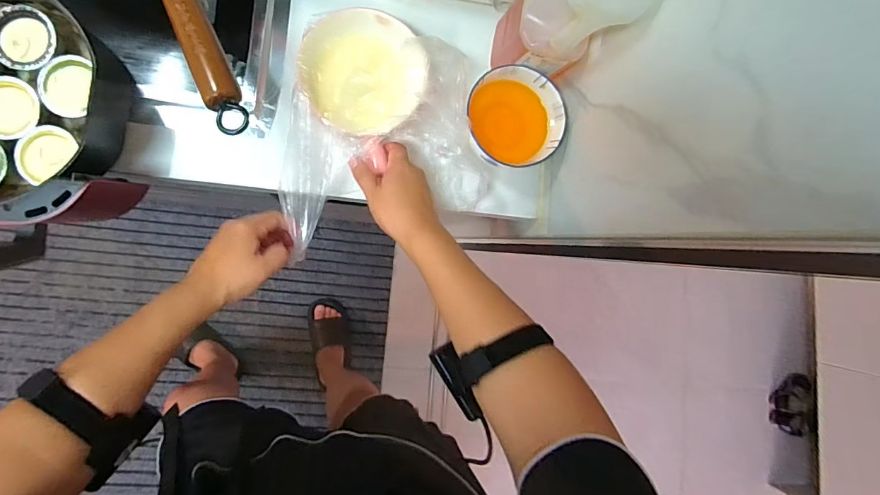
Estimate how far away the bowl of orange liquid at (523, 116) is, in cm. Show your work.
Opposite edges: (516, 64), (516, 168)
True size ≈ 12.9 cm
Apparent size = 168 - 64 = 104 px
Focal length ≈ 430 px
Distance from the camera = focal length * true size / apparent size = 430 * 12.9 / 104 = 53.3 cm
